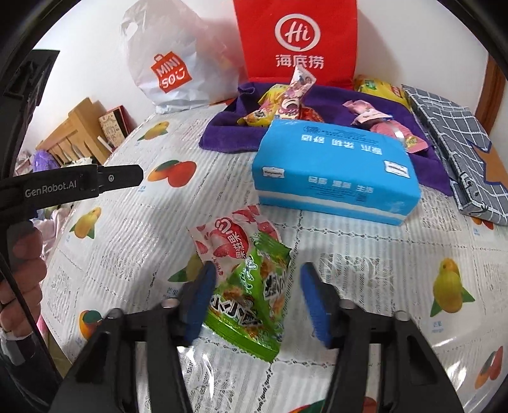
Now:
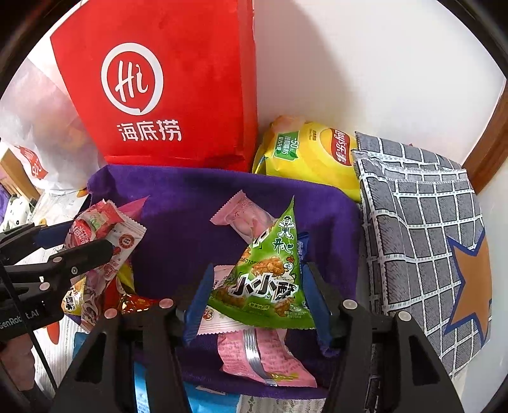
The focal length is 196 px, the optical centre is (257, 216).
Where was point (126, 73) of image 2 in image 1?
[297, 28]
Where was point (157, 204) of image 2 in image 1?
hidden
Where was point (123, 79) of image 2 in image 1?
[293, 31]
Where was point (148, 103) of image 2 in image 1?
[307, 46]
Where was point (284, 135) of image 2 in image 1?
[367, 80]
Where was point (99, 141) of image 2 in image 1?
[251, 65]
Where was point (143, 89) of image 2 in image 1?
[306, 38]
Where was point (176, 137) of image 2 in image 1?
[319, 66]
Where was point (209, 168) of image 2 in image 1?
[334, 87]
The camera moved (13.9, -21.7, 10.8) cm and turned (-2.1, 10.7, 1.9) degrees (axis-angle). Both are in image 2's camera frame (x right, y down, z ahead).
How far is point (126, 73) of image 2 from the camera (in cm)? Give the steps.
Same point in image 1: (297, 28)
Lens distortion: too large to triangulate
Depth ≈ 11.2 cm
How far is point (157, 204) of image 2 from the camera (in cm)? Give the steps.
Same point in image 1: hidden, so can't triangulate
Depth ≈ 22.1 cm
